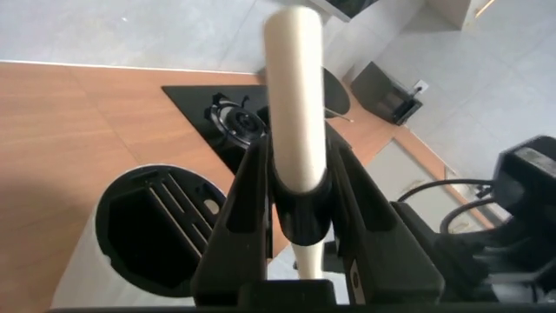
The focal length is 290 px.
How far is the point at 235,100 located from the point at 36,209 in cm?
56.2

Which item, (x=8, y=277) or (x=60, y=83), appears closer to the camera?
(x=8, y=277)

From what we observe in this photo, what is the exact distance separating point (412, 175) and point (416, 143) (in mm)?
270

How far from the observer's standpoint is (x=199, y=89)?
2.561 feet

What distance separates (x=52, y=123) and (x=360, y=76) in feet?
5.225

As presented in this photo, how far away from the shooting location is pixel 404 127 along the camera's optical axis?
5.827ft

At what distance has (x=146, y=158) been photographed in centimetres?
55.7

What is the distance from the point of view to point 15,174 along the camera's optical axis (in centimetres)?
39.5

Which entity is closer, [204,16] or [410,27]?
[204,16]

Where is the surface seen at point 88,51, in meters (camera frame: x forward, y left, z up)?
(0.590, 0.403, 0.229)

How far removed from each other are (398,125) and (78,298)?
5.885ft

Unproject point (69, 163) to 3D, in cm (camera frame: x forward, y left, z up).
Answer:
(45.5, 34.0, -0.7)

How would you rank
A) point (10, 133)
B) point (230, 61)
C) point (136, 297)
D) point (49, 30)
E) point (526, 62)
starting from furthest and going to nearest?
point (526, 62) > point (230, 61) > point (49, 30) > point (10, 133) > point (136, 297)

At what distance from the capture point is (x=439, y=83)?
5.392 feet

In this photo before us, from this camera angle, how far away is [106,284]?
0.219 m

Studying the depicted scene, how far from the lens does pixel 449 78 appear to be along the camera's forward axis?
1.610m

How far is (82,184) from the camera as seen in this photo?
17.49 inches
